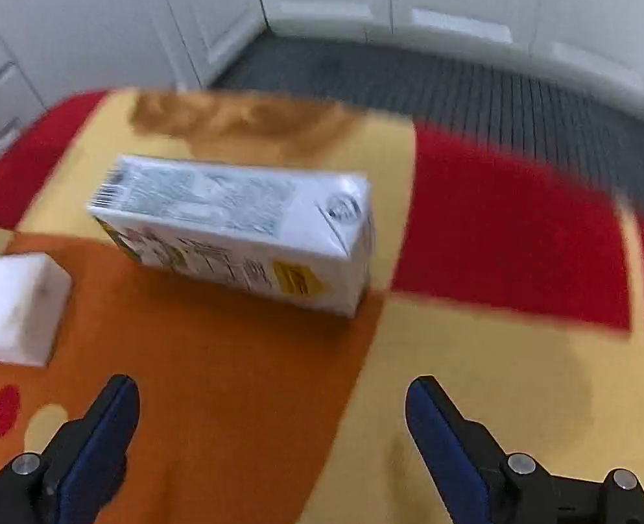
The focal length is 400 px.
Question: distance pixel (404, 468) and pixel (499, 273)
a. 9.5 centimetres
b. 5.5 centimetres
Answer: a

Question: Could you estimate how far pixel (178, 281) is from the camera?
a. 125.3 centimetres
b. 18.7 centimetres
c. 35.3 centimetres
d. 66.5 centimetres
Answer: b

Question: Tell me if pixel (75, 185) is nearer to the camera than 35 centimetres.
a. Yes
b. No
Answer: a

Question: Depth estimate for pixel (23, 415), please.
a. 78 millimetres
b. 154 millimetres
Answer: b

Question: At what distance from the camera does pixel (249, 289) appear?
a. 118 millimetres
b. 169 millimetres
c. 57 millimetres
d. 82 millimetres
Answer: b

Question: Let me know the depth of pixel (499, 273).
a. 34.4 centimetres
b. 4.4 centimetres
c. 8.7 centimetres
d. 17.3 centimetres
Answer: d

